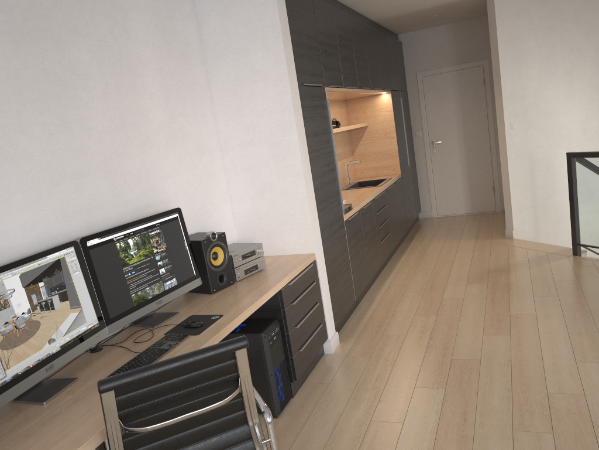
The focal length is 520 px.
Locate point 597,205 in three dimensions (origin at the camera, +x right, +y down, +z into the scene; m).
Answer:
(2.72, -0.17, 4.73)

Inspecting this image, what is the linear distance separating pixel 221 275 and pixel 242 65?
4.71 ft

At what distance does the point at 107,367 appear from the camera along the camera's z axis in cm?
220

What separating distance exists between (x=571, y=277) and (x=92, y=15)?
415 centimetres

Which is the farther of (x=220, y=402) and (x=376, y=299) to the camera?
(x=376, y=299)

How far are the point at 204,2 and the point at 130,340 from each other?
2.29 m

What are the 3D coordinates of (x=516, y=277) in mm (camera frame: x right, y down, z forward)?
(1966, 474, 4692)

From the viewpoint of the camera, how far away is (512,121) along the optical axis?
5.78 metres

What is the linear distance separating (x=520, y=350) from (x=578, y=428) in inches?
34.2

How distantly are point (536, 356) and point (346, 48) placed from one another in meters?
3.05

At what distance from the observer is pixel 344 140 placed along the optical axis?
21.3 feet

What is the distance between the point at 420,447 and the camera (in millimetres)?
2540

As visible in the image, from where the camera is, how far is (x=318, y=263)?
12.0 feet

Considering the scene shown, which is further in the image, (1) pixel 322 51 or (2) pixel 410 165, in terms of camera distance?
(2) pixel 410 165

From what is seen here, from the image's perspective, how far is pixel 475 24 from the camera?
705 centimetres

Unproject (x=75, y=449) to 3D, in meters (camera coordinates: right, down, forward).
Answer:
(-0.70, 0.70, 1.61)

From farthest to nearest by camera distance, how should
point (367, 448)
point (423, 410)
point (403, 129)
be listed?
point (403, 129)
point (423, 410)
point (367, 448)

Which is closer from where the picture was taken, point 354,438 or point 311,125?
point 354,438

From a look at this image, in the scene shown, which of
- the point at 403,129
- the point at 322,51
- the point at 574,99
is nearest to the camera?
the point at 322,51

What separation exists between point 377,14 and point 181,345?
4.64 meters

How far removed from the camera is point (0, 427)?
1829 millimetres

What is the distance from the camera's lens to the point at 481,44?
708cm

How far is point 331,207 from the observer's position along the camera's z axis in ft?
13.2
